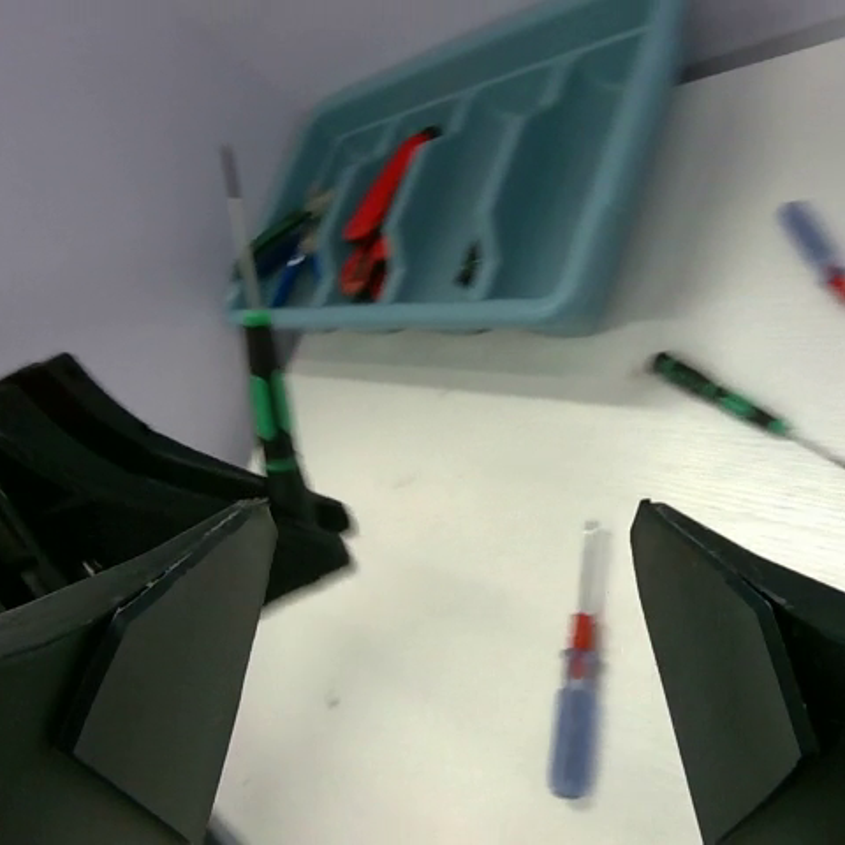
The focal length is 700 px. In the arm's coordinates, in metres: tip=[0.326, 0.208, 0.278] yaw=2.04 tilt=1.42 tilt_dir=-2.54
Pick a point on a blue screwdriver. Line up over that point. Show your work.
Blue screwdriver: pixel (578, 699)
Going straight down, the gripper lands at: (826, 679)
Error right in the picture ≈ -0.135 m
Error up in the picture ≈ 0.003 m
Picture right, in the arm's axes = (cos(yaw), sin(yaw)) = (cos(2.04), sin(2.04)) = (-0.452, 0.892)
Picture up, in the arm's axes = (-sin(yaw), cos(yaw)) = (-0.892, -0.452)
Move = error right × picture right + error up × picture up = -0.135 × (-0.452, 0.892) + 0.003 × (-0.892, -0.452) = (0.058, -0.122) m
New position = tip + move = (0.326, 0.208) + (0.058, -0.122) = (0.384, 0.086) m
Length of the move = √(0.058² + (-0.122)²) = 0.135 m
Lined up before the move (within 0.02 m)? 0.135 ≥ 0.02, so no
